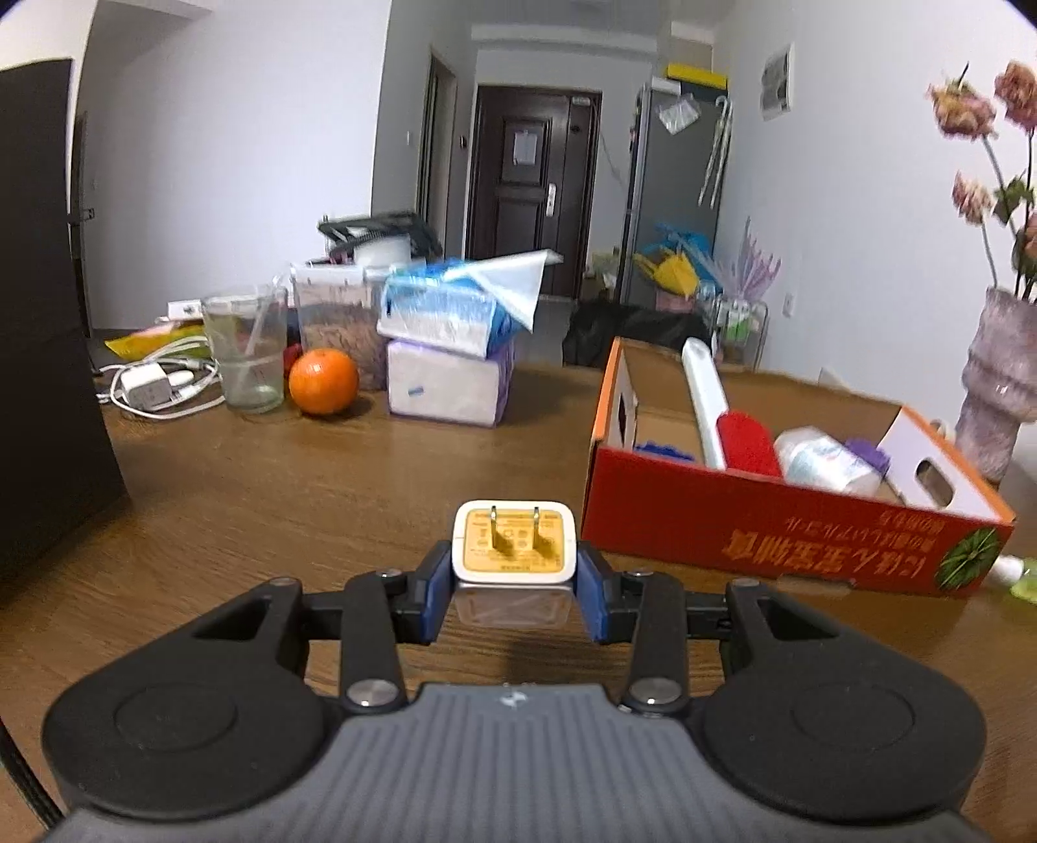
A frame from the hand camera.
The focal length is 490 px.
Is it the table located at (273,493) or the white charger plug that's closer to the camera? the white charger plug
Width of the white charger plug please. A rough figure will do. around 3 cm
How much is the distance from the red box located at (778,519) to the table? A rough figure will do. around 32 cm
